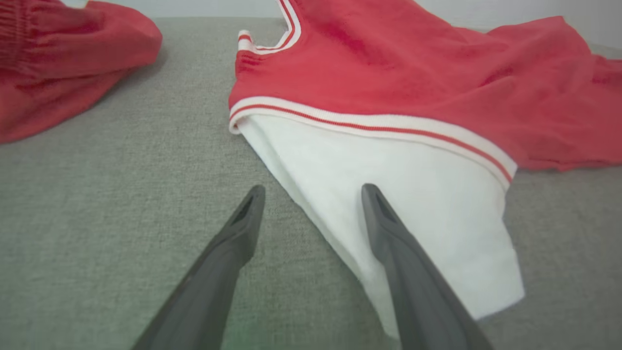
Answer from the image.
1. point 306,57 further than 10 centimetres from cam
Yes.
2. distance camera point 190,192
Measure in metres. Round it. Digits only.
0.12
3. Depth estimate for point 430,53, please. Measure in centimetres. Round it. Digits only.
20
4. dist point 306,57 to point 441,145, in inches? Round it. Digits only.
5
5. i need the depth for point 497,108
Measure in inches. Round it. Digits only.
6
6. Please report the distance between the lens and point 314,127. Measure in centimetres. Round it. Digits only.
14
